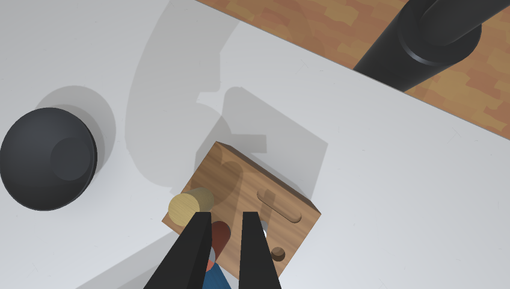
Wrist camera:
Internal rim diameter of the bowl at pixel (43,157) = 11.7cm
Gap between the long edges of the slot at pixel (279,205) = 1.2cm
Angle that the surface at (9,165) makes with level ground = 62 degrees
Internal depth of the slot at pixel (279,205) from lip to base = 0.4cm
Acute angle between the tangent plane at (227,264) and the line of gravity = 90 degrees
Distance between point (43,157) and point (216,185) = 25.5cm
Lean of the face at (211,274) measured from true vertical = 0 degrees
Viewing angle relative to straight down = 6 degrees
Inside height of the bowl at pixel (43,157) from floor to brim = 3.5cm
